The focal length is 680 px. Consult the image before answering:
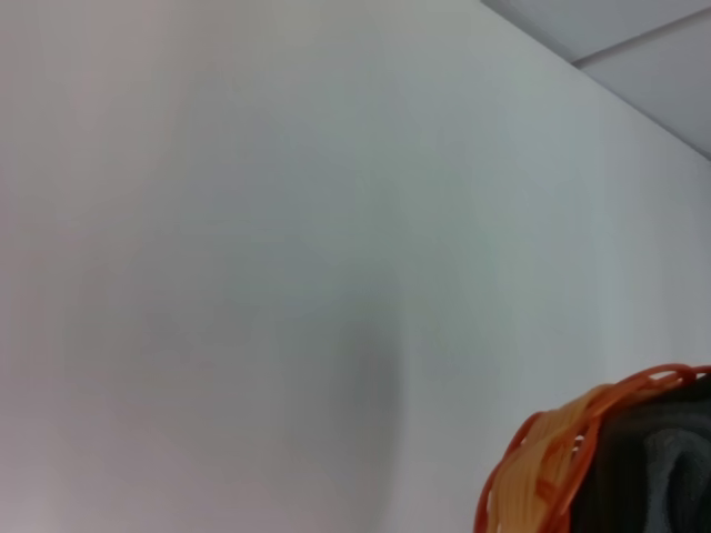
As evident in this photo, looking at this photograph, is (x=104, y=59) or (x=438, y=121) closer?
(x=104, y=59)

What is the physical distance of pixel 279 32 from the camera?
307 mm

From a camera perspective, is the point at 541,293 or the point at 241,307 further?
the point at 541,293

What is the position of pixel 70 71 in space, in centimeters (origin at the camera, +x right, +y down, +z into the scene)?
(-10.2, -7.3, 24.6)

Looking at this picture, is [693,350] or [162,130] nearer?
[162,130]

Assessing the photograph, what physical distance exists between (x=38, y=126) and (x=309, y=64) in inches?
5.02

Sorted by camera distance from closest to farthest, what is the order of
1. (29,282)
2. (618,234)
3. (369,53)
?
(29,282) → (369,53) → (618,234)

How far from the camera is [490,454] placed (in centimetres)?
37.7

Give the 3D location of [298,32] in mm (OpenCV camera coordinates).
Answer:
(-26, -111, 314)

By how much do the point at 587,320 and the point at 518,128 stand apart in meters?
0.142

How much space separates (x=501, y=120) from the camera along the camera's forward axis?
1.352 ft

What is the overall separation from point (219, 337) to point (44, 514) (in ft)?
0.285

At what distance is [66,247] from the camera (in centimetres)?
24.2

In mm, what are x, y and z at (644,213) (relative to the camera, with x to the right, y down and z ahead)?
(228, -47, 538)

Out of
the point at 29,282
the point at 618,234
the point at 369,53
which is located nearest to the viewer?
the point at 29,282

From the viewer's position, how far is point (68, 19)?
246 millimetres

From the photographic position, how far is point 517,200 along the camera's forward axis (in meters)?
0.419

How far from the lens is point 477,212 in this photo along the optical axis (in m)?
0.389

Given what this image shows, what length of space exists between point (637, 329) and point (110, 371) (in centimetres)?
40.0

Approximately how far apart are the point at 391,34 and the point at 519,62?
11.6 cm

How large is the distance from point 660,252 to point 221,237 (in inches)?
15.84

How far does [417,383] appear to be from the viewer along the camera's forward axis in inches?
13.61

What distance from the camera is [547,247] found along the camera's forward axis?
0.438 m
